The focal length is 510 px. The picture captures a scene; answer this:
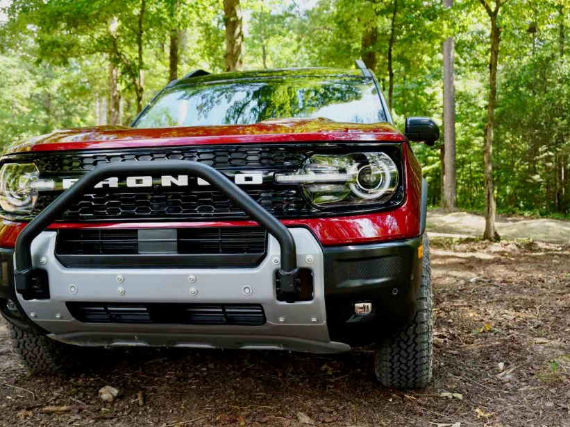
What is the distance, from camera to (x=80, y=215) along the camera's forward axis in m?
2.29

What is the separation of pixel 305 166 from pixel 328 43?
41.0 ft

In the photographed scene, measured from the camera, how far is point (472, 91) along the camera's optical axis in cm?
2134

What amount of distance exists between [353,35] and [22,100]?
26.0m

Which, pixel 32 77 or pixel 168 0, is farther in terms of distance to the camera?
pixel 32 77

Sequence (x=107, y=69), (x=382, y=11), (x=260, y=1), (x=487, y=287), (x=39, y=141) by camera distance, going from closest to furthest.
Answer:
1. (x=39, y=141)
2. (x=487, y=287)
3. (x=382, y=11)
4. (x=260, y=1)
5. (x=107, y=69)

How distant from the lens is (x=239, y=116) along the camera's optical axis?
3331 mm

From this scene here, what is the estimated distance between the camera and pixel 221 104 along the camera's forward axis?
3511 mm

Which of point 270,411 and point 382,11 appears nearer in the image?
point 270,411

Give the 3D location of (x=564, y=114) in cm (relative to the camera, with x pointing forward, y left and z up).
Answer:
(1619, -886, 316)

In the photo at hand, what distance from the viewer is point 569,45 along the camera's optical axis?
2109cm

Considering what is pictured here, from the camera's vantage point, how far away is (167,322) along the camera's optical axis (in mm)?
2290

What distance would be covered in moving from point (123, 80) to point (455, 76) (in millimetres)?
16578

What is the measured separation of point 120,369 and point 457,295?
10.6 feet

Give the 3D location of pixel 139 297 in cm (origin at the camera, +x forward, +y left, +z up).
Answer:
(217, 61, -35)

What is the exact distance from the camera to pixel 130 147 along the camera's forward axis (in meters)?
2.20

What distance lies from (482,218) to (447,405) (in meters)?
11.3

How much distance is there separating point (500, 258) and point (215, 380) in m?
5.39

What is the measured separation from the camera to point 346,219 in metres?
2.11

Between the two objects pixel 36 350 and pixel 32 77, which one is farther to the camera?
pixel 32 77

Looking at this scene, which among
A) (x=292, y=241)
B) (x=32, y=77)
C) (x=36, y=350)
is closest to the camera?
(x=292, y=241)

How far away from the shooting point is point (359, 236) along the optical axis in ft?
6.87

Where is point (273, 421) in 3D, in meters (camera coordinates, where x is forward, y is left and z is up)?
(2.44, 0.05, -0.99)
